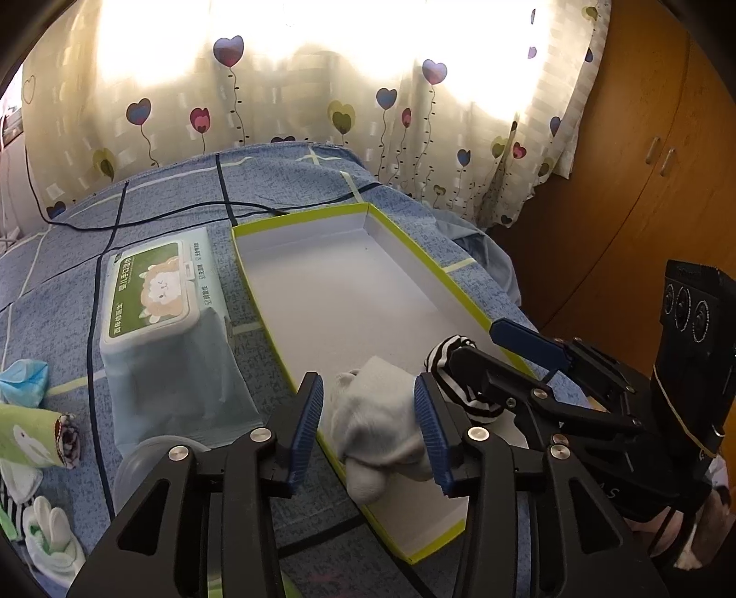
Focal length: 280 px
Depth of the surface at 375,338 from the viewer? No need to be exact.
Approximately 22 centimeters
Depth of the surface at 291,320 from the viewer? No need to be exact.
Approximately 21 centimeters
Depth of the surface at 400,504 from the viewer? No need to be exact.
Approximately 14 centimeters
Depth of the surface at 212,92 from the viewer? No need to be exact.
Approximately 33 centimeters
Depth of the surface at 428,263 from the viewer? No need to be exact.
Approximately 25 centimeters
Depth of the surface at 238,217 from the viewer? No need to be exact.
Approximately 29 centimeters
